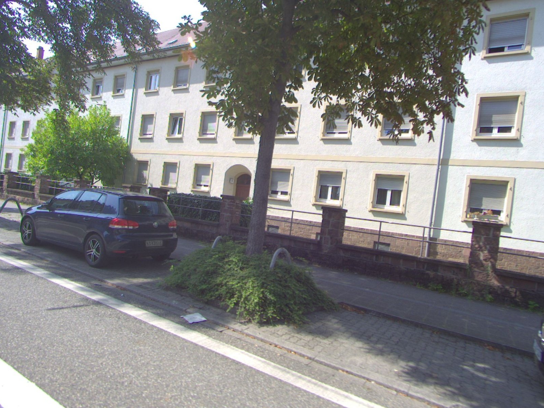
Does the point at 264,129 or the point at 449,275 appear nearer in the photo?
the point at 264,129

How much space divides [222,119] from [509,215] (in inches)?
445

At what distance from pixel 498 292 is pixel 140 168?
21.5m

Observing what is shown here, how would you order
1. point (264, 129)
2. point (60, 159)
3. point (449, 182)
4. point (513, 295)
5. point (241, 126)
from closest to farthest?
point (264, 129) < point (241, 126) < point (513, 295) < point (449, 182) < point (60, 159)

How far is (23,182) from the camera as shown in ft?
79.8

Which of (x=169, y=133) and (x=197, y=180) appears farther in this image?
(x=169, y=133)

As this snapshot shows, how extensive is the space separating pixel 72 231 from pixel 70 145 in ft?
53.3

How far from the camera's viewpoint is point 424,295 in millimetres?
6841

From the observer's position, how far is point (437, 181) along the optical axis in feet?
42.9

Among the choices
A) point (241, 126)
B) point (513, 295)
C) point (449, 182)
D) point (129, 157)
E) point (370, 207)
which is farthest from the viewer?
point (129, 157)

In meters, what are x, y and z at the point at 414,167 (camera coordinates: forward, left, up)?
(13.69, -5.87, 1.45)

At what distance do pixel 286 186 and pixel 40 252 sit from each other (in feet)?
37.3

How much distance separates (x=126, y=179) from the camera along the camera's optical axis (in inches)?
924

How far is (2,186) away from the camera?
23219 mm

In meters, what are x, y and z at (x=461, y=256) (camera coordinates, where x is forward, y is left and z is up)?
(12.53, -7.20, -1.90)

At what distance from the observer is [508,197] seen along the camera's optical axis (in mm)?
11906

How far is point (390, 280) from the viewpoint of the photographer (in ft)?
26.3

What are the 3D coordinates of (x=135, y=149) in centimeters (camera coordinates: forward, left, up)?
(2321, 926, 354)

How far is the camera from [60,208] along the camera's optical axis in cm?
725

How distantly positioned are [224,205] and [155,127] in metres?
13.7

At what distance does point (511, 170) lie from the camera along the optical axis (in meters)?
11.9

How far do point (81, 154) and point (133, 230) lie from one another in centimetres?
1632

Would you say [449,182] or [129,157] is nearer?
[449,182]
